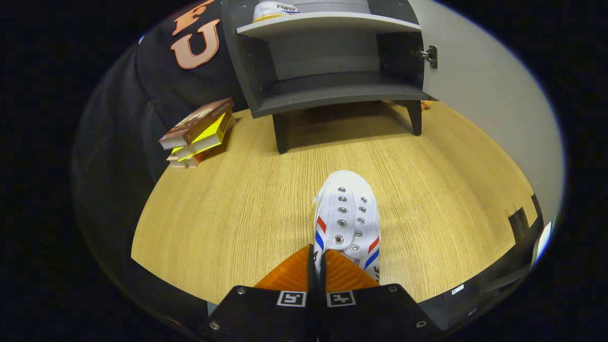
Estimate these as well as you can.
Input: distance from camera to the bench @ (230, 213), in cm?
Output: 28.0 cm
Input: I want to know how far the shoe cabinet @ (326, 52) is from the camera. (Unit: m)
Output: 0.397 m
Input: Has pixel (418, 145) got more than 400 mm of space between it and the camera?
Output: No
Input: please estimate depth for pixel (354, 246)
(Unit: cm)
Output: 13.3 cm
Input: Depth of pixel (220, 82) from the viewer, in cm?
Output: 61.3 cm
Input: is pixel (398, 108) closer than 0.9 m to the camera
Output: Yes
